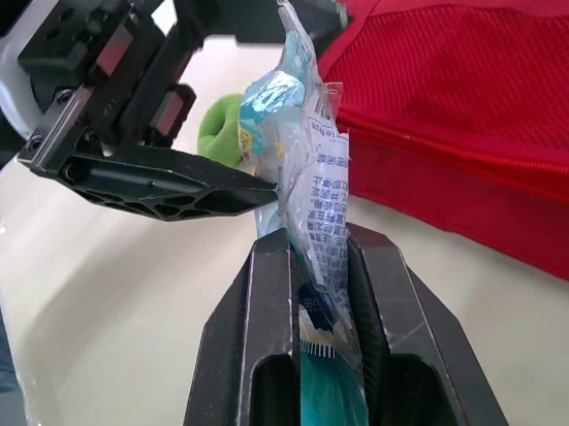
(1) the depth at the spot at pixel (238, 297) (meters)? Format: JSON
Solution: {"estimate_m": 0.068}
(2) Using depth, how far is the packet at (311, 165) from the spot at pixel (477, 1) (meters)? Format: JSON
Solution: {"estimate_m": 0.242}
